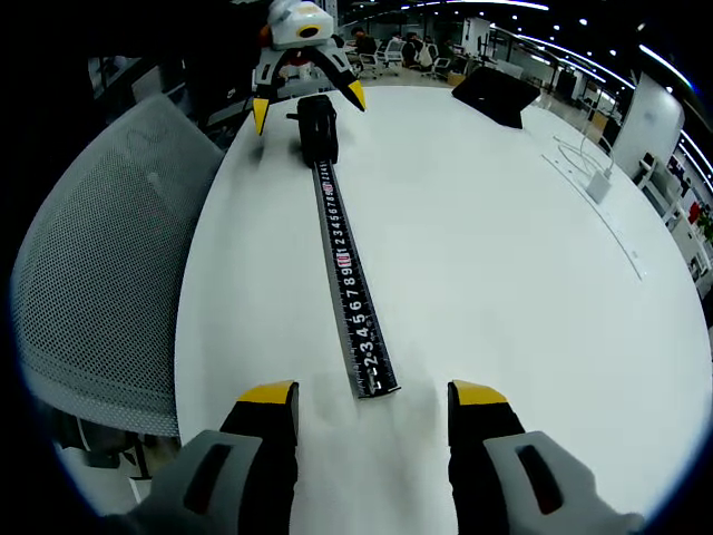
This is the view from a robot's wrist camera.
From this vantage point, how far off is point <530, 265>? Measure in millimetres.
That's 190 millimetres.
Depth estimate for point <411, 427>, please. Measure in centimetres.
Roughly 13 centimetres from the viewpoint.
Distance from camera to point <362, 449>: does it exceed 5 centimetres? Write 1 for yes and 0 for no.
1
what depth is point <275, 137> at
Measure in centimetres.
I'd say 35 centimetres.
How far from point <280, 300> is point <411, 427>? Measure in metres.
Straight line: 0.13 metres.
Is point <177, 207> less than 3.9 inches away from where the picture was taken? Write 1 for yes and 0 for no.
0
